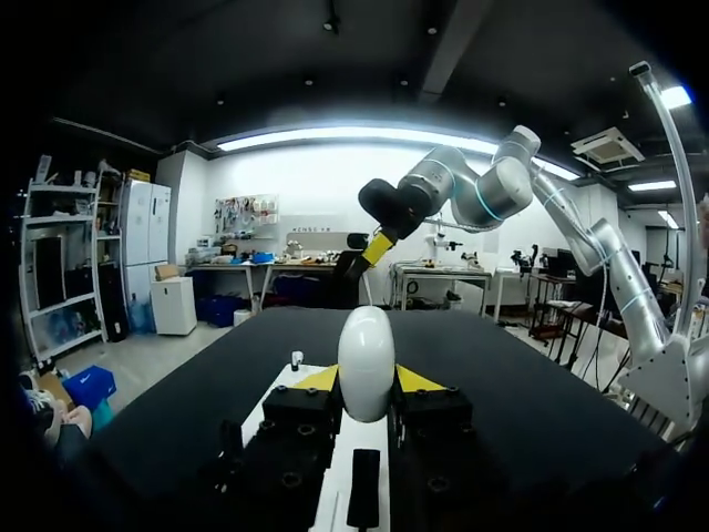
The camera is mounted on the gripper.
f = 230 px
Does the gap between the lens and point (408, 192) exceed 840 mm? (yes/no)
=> no
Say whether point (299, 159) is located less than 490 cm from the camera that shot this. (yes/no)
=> yes
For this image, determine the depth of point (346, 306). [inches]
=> 88.9 in, roughly.
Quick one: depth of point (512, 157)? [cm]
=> Around 37.3 cm.
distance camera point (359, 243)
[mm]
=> That's 2110 mm.
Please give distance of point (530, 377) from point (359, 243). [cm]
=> They're about 190.6 cm apart.
